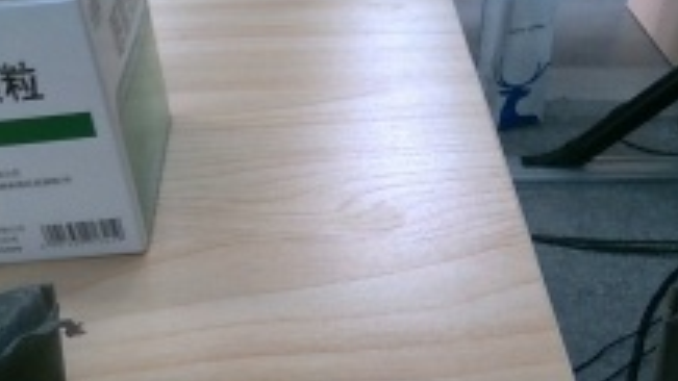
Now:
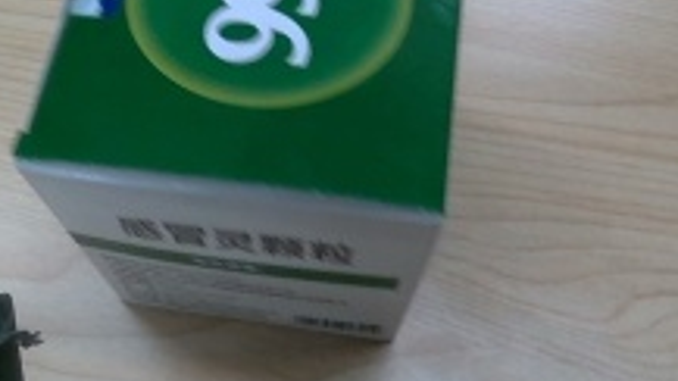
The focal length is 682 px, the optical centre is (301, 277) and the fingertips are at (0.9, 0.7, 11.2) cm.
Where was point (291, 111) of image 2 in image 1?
out of view
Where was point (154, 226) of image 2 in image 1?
out of view
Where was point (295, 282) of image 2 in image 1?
[14, 151]
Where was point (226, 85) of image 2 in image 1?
out of view
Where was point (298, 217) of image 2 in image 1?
out of view
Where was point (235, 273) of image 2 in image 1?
out of view
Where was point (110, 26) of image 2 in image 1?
out of view
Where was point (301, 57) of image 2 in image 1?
out of view
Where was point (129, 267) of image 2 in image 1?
out of view
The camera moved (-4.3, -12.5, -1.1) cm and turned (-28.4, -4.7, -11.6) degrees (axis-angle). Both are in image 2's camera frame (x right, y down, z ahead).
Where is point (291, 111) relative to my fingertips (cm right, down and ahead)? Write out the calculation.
Match in image 1: out of view, so can't triangulate
Estimated depth: about 12.0 cm
Right of the camera = (x - centre x) * depth / focal length = (291 - 301) * 12.0 / 682 = -0.2 cm
Down from the camera = (y - centre y) * depth / focal length = (111 - 277) * 12.0 / 682 = -2.9 cm
Offset = (right, down, depth) - fingertips = (-0.2, -2.9, 12.0) - (0.9, 0.7, 11.2) = (-1.1, -3.6, 0.8) cm
Between the fingers? no
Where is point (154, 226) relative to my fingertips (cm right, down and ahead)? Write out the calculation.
Match in image 1: out of view, so can't triangulate
Estimated depth: about 13.4 cm
Right of the camera = (x - centre x) * depth / focal length = (154 - 301) * 13.4 / 682 = -2.9 cm
Down from the camera = (y - centre y) * depth / focal length = (226 - 277) * 13.4 / 682 = -1.0 cm
Offset = (right, down, depth) - fingertips = (-2.9, -1.0, 13.4) - (0.9, 0.7, 11.2) = (-3.8, -1.7, 2.2) cm
Between the fingers? no
